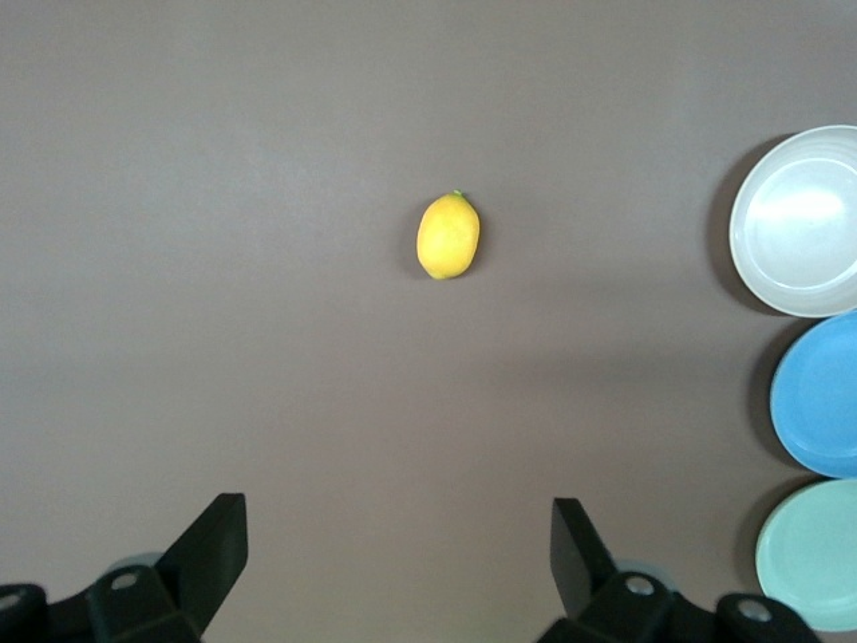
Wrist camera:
Give the lemon's coordinates in the camera frame, in mm, with axes x right, y up, z backward. Answer: (15, 89, -514)
